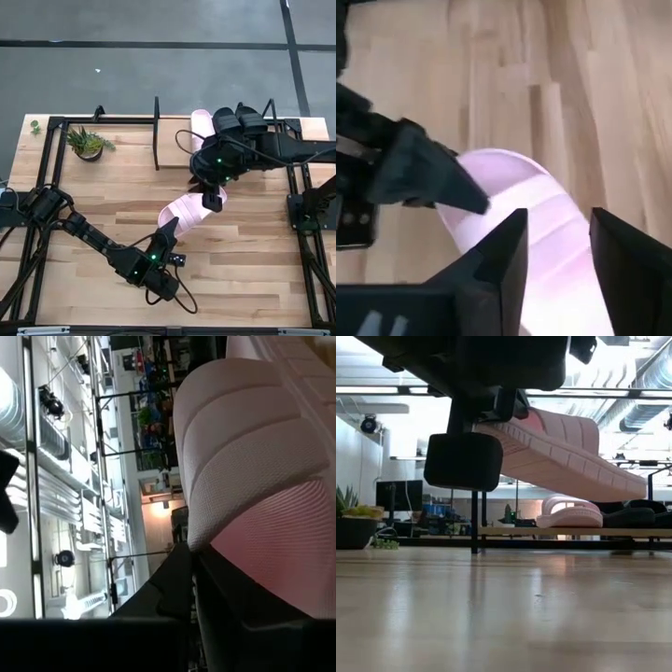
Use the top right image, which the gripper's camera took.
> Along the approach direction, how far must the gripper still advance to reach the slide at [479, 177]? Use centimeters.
12.1 centimeters
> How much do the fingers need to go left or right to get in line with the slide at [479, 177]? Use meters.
left 0.054 meters
